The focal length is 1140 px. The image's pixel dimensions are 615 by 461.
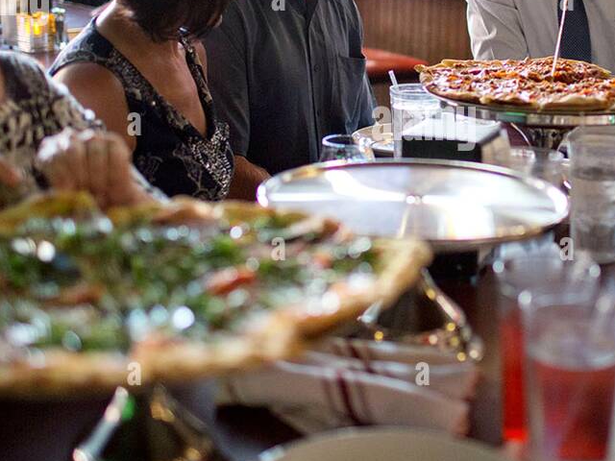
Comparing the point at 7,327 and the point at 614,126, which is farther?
the point at 614,126

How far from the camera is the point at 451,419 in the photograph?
126cm

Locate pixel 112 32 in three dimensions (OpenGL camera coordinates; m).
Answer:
(-0.38, 0.39, -2.26)

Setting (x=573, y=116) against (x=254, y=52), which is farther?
(x=254, y=52)

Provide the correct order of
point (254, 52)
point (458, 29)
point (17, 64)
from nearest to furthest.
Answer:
point (17, 64), point (254, 52), point (458, 29)

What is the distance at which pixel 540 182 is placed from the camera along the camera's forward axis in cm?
174

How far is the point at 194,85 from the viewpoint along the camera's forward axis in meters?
2.41

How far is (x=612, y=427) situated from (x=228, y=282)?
0.42 metres

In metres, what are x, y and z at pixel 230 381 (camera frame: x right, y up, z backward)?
(-0.09, -0.18, -1.35)

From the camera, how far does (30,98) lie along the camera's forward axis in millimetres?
1787

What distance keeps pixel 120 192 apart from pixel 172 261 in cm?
26

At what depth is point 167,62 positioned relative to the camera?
233cm

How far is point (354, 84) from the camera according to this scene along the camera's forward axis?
3.22 metres

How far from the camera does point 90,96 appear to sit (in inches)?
85.5

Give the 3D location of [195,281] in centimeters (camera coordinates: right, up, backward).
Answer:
(-12, -5, -124)

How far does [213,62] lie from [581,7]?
1.28 meters

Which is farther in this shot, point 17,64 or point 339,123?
point 339,123

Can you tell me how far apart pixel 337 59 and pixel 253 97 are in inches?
12.3

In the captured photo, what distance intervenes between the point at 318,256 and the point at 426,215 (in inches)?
13.4

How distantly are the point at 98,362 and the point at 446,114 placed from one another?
1.51 meters

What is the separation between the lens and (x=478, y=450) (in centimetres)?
116

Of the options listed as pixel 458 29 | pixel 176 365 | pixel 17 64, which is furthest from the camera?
pixel 458 29

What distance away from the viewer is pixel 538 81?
2.75 m
